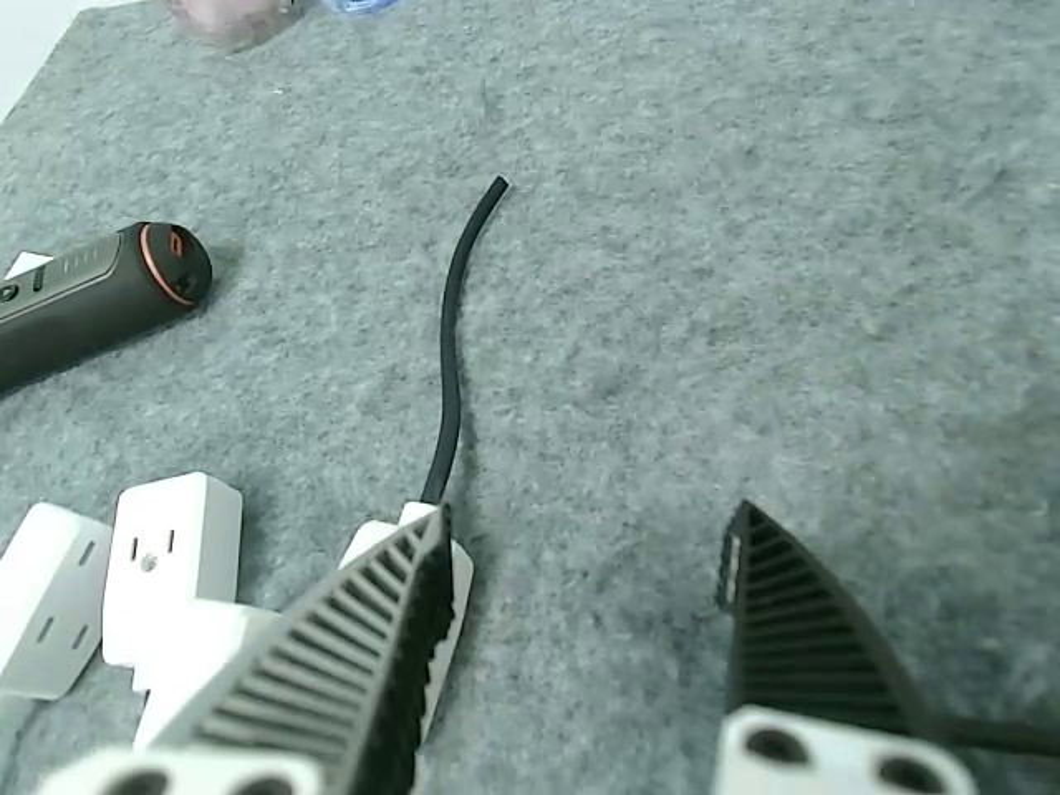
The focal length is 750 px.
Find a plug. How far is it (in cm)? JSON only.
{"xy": [53, 563], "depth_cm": 20.4}
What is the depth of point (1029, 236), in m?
0.20
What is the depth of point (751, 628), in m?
0.10
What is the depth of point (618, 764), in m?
0.16
